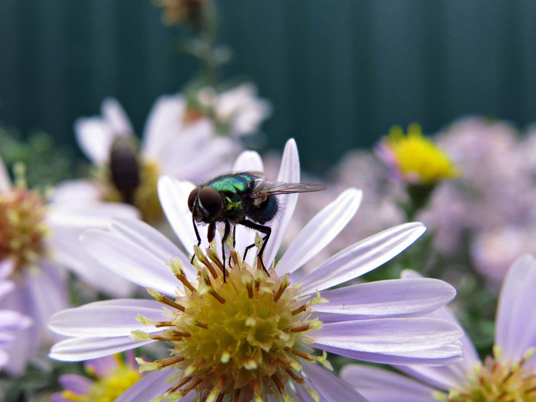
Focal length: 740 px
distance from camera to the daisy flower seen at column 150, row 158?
Estimated at 8.8 centimetres.
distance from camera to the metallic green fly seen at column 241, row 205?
Estimated at 4.9 centimetres.
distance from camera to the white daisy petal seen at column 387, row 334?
Estimated at 4.3 centimetres.
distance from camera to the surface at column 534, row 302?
Estimated at 4.7 centimetres.
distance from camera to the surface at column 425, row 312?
Estimated at 4.2 centimetres.
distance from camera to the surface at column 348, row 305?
Estimated at 4.4 centimetres.
